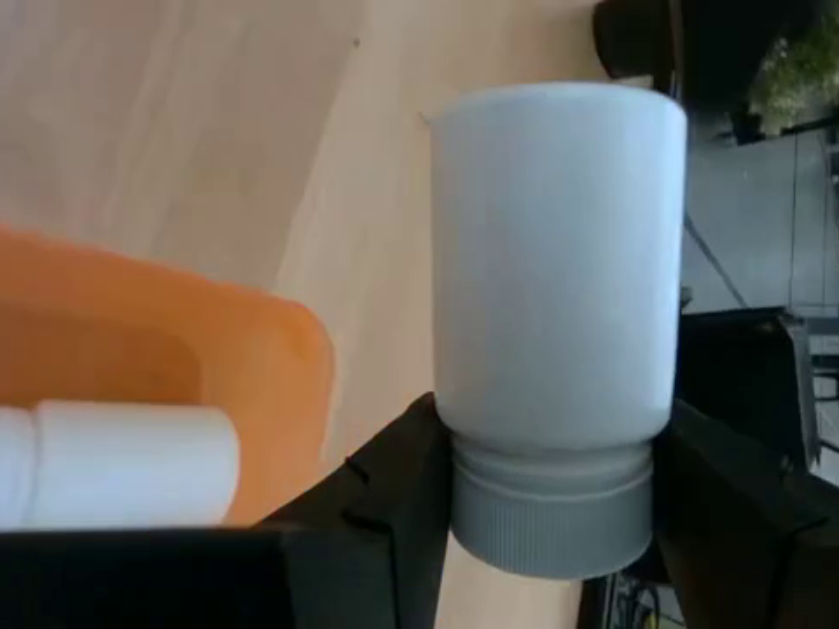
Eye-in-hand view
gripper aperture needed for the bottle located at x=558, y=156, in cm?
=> About 3.6 cm across.
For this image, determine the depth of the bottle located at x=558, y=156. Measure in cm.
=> Maybe 7.2 cm.
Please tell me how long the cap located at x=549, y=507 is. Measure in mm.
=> 30 mm.
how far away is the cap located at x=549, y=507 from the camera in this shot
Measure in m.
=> The cap located at x=549, y=507 sits about 0.080 m away.
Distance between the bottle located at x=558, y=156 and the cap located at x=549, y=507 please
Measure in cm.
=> About 4.8 cm, straight-line.
